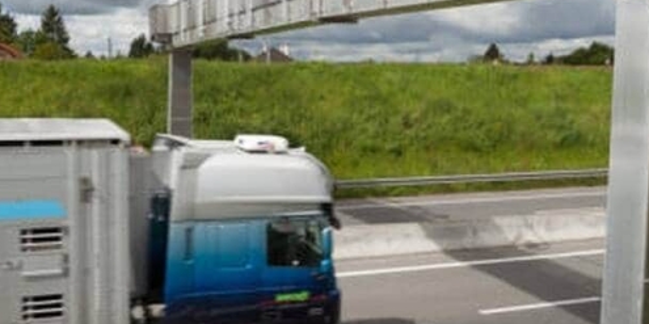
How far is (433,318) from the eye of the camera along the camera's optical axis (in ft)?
43.6

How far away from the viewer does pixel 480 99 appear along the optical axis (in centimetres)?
3972

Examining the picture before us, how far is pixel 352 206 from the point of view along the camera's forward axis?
23132mm

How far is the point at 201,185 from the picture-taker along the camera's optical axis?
8.99m

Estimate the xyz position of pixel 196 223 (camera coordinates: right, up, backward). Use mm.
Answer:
(-1441, -686, -8967)

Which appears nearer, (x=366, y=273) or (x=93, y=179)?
(x=93, y=179)

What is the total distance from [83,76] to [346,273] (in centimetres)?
2221

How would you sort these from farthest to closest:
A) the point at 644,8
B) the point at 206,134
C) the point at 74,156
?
the point at 206,134
the point at 74,156
the point at 644,8

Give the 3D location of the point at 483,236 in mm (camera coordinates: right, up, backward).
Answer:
(3563, -1673, -18337)

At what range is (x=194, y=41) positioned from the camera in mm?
21398

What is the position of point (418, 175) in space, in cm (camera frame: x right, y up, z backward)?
(338, -46, -2911)

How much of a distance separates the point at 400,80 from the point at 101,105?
15.0m

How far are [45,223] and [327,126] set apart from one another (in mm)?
25903

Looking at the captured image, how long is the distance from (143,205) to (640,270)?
5.38 m

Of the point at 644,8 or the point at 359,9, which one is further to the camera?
the point at 359,9

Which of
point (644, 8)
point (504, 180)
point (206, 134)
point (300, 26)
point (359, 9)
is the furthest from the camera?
point (206, 134)

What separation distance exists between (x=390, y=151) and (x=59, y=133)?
84.0 ft

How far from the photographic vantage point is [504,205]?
79.0 feet

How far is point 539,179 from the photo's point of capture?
26999 mm

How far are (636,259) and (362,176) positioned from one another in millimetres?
21923

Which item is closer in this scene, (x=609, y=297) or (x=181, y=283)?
(x=609, y=297)

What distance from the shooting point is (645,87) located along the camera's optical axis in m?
6.76

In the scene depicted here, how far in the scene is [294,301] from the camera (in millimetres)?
9472
